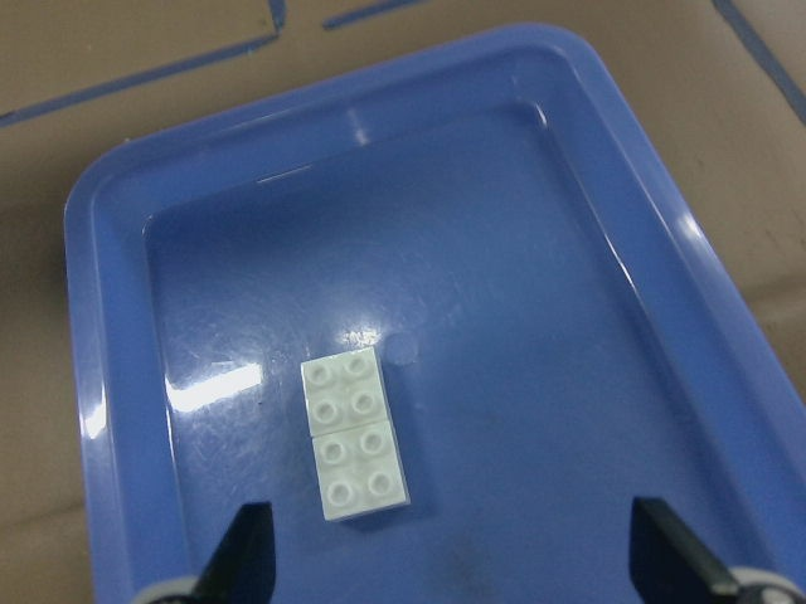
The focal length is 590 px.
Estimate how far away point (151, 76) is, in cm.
34.6
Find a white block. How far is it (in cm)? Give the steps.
Position in the image: (359, 471)
Edge pixels: (348, 430), (367, 511)
Size in the image = √((367 − 348)² + (511 − 430)²) = 83 px
Physical size ≈ 3.1 cm
Distance = focal length × physical size ÷ size in the image = 590 × 3.1 ÷ 83 = 22.0 cm
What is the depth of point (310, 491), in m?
0.24
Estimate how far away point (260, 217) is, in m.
0.30
